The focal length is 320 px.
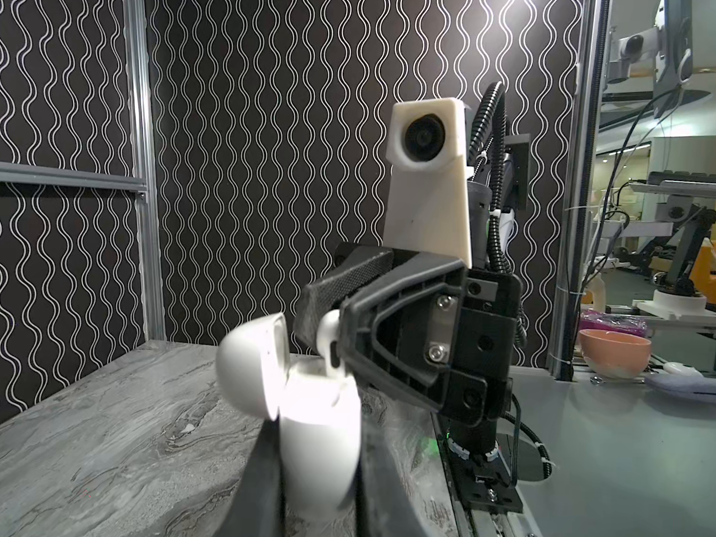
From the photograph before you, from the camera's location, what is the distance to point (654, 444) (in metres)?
0.554

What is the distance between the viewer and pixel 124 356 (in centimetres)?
72.3

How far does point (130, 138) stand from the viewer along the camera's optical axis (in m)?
0.747

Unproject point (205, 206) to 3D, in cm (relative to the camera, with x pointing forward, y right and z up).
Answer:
(79.7, -40.9, 15.5)

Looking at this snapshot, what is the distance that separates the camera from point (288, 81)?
0.712 meters

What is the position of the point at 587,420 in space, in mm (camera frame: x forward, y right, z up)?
(602, 388, -243)

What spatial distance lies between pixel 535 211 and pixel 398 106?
2.195ft

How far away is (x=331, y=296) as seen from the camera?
0.115m

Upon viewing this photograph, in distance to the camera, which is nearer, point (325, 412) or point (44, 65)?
point (325, 412)

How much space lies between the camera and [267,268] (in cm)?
80.5

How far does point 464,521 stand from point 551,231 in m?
0.561

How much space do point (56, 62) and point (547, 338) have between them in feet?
3.862

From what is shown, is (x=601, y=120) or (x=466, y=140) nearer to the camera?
(x=466, y=140)

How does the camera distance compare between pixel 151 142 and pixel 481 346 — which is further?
pixel 151 142

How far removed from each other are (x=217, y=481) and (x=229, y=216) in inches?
22.35

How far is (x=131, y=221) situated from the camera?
0.774 m

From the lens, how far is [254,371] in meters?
0.076
